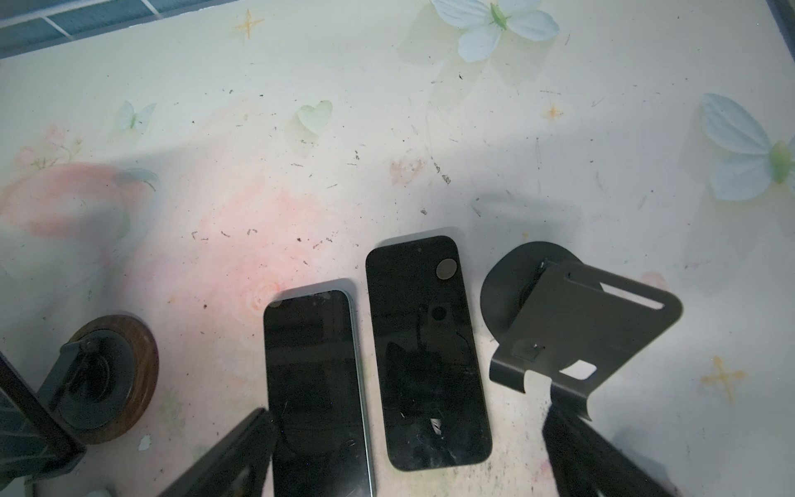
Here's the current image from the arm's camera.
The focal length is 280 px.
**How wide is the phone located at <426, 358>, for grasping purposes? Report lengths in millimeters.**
My estimate is 71 mm.

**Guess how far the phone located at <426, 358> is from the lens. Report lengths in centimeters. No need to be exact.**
Roughly 20 cm from the viewpoint.

